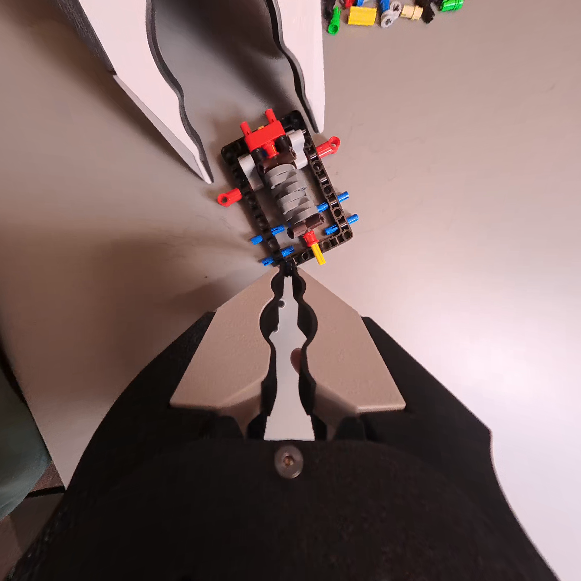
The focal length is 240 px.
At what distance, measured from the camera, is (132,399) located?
0.065 meters

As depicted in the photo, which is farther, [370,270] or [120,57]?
[370,270]

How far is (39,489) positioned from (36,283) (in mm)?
274

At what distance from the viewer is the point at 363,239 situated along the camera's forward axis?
174 mm

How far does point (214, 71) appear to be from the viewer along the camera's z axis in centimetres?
15.9

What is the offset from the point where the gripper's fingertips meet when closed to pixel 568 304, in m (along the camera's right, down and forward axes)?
(0.205, 0.025, 0.027)

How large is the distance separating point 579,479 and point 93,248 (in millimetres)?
416

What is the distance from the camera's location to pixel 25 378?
183 millimetres

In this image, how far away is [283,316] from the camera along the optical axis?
0.590 feet

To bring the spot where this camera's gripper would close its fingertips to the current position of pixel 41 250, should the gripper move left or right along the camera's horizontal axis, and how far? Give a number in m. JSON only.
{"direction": "left", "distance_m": 0.176}

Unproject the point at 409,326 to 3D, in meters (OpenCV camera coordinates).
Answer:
(0.088, 0.027, 0.182)

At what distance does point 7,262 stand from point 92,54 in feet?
0.499

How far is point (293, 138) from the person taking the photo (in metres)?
0.141

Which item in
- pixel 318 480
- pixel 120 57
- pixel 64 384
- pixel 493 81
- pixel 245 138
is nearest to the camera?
pixel 318 480

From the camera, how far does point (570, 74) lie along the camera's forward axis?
0.161m

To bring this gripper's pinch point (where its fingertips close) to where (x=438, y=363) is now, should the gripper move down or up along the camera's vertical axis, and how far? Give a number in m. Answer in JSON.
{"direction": "down", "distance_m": 0.070}

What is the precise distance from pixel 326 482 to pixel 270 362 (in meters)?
0.035

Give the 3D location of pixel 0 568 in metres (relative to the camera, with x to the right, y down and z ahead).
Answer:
(-1.252, 1.200, 1.052)

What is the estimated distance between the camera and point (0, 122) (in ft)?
0.530

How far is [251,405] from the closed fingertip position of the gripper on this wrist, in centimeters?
9.7

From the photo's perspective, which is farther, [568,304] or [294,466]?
[568,304]

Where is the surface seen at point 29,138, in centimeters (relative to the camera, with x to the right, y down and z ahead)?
(-17.4, -10.1, 16.3)

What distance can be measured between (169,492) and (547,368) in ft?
0.855

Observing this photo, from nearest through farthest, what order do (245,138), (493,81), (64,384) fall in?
1. (245,138)
2. (493,81)
3. (64,384)

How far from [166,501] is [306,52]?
0.173 meters

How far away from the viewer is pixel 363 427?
5.9 cm

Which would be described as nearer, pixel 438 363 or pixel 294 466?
pixel 294 466
